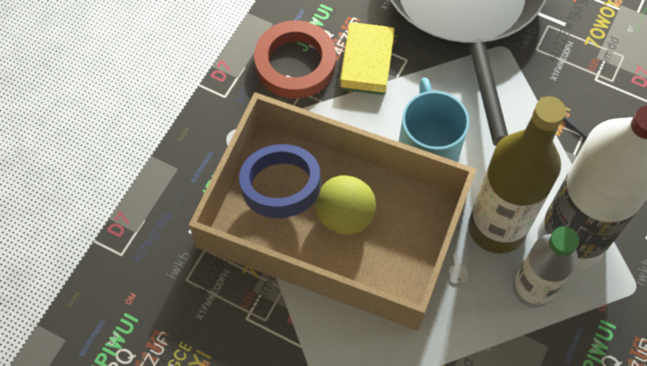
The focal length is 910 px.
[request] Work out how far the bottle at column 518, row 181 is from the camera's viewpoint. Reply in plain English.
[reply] The camera is 98.8 centimetres from the bottle at column 518, row 181.
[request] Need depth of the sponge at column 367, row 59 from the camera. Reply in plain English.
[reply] Roughly 125.9 centimetres from the viewpoint.
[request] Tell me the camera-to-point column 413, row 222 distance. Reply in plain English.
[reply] It's about 117.8 centimetres away.
